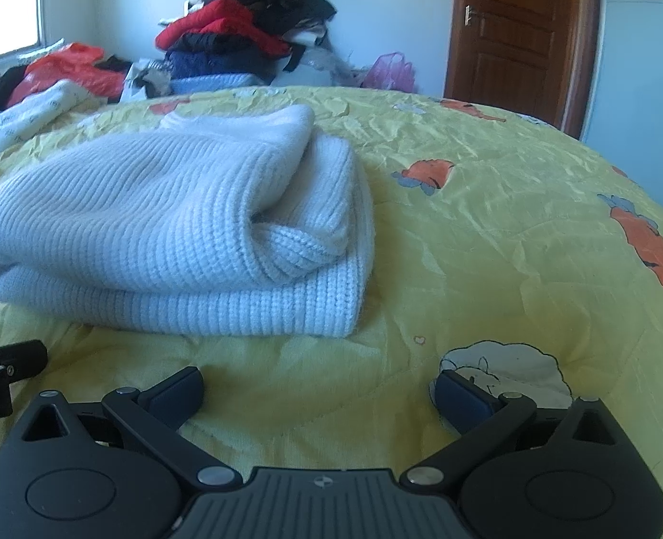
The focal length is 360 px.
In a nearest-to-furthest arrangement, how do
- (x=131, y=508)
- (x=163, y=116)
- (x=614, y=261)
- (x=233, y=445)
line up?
1. (x=131, y=508)
2. (x=233, y=445)
3. (x=614, y=261)
4. (x=163, y=116)

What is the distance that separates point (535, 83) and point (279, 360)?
8.516ft

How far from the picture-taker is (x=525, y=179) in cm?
33.6

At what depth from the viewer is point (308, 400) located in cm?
14.0

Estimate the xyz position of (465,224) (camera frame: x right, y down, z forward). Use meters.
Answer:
(0.099, -0.034, 0.250)

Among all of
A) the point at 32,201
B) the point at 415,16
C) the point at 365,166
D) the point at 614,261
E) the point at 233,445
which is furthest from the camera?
the point at 415,16

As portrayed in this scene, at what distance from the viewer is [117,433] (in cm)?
7.1

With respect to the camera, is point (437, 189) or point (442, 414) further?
point (437, 189)

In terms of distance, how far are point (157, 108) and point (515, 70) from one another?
228.7 cm

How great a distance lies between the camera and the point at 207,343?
0.16 metres

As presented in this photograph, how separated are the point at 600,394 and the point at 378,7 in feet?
7.87

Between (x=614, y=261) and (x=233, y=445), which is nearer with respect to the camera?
(x=233, y=445)

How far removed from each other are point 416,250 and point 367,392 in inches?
4.28

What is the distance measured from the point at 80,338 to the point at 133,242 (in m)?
0.07

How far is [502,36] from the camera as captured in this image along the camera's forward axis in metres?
1.75

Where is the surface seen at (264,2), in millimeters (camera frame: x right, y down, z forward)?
(-344, -1440, 1486)

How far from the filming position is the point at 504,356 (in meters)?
0.16

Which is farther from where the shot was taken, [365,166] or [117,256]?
[365,166]

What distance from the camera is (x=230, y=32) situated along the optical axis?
137.3 centimetres

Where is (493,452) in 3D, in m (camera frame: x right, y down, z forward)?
(0.035, 0.039, 0.063)

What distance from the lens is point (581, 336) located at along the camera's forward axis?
164mm

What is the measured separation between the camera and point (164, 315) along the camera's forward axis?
0.15 meters

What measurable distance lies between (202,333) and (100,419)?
87mm
